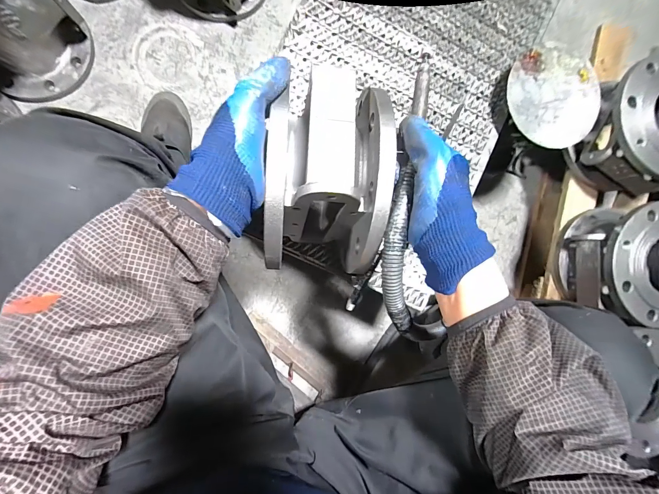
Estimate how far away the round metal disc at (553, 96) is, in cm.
48.2
